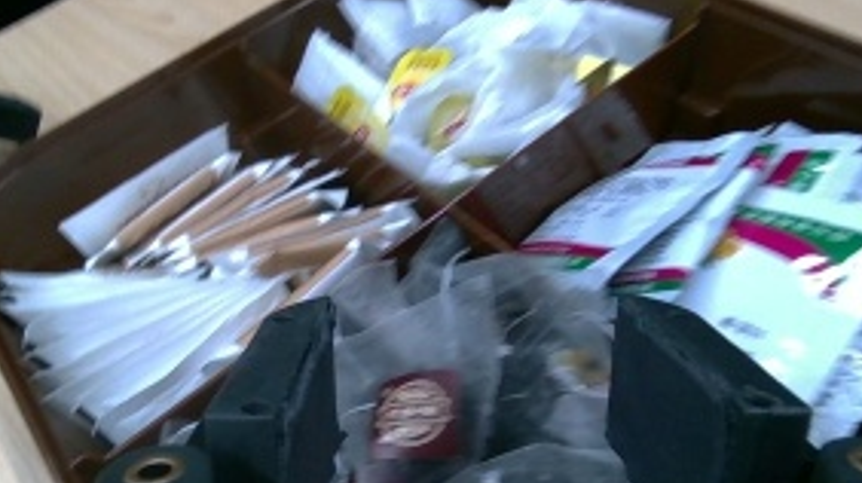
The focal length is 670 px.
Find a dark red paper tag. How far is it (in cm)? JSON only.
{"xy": [417, 414], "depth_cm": 15.5}
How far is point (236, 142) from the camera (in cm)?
26.5
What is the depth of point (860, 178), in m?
0.202
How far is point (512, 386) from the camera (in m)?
0.164
